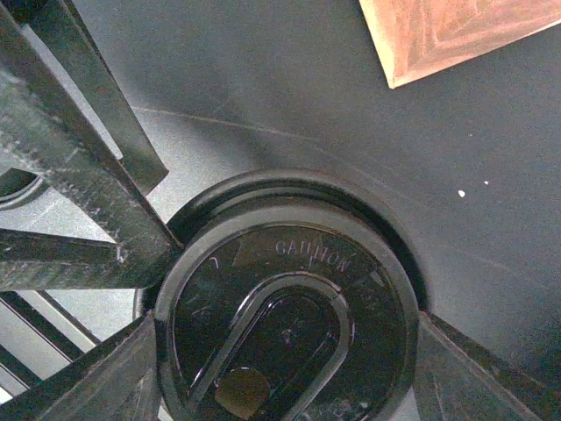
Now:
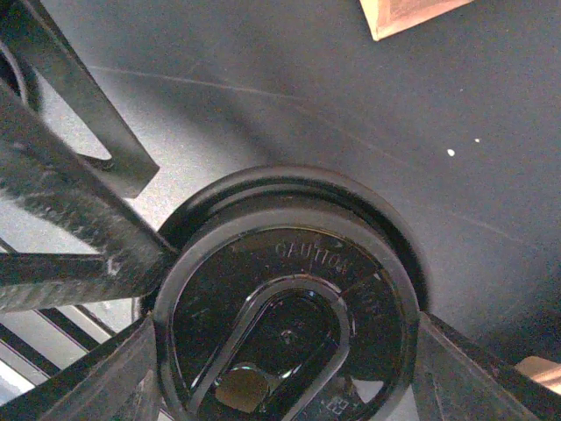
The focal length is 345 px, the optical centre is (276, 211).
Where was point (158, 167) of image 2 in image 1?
moved
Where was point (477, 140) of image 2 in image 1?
[487, 183]
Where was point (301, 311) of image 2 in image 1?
moved
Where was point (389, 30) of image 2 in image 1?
[405, 79]
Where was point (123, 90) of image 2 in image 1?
[154, 127]
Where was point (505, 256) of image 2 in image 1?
[515, 296]
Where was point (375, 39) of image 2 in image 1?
[391, 87]
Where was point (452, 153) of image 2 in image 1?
[463, 195]
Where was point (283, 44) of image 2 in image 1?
[305, 89]
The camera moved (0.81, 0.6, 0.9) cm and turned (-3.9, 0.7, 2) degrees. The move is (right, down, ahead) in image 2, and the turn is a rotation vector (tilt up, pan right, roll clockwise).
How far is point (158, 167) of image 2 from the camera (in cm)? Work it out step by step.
Same point in image 1: it moved, so can't triangulate
Depth by eye ≈ 12.8 cm
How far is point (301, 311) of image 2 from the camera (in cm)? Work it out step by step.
Same point in image 1: it moved, so can't triangulate
Depth by eye ≈ 8.8 cm
